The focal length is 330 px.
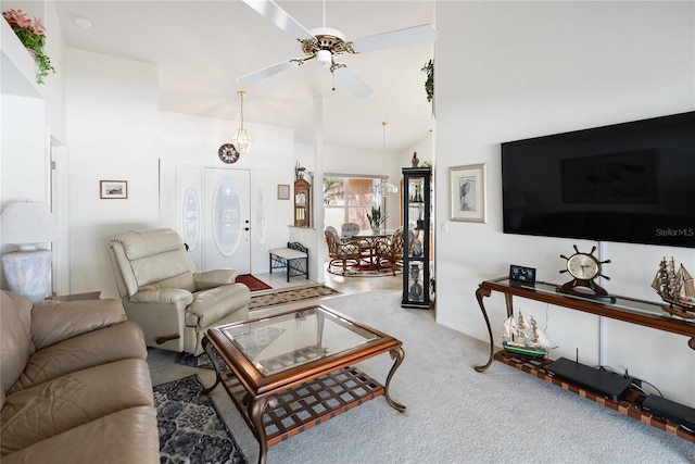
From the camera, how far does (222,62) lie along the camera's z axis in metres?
4.08

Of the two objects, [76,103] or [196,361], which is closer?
[196,361]

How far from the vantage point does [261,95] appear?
16.7 ft

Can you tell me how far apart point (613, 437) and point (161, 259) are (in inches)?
148

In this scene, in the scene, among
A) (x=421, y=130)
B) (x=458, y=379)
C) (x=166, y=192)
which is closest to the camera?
(x=458, y=379)

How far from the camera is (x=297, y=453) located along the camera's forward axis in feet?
5.71

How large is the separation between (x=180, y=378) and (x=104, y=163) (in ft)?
9.40

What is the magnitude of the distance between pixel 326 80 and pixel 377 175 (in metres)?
4.23

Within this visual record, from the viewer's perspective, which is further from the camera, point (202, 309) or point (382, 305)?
point (382, 305)

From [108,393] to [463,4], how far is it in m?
3.98

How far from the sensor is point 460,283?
335 centimetres

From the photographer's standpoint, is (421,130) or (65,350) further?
(421,130)

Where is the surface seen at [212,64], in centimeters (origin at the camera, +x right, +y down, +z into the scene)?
(-170, -210, 412)

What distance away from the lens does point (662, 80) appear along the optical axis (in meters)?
2.02

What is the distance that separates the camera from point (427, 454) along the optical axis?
1722 millimetres

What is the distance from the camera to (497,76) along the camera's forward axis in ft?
9.53

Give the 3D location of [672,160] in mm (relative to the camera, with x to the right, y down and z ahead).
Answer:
(1902, -419, 1915)

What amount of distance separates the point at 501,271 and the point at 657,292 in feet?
3.74

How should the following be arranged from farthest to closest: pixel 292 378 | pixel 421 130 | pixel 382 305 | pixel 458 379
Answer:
1. pixel 421 130
2. pixel 382 305
3. pixel 458 379
4. pixel 292 378

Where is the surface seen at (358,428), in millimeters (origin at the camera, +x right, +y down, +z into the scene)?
(67, 1158, 1929)

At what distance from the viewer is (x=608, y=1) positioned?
7.27 ft

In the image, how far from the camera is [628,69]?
2150 mm

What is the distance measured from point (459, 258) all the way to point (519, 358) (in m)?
1.14
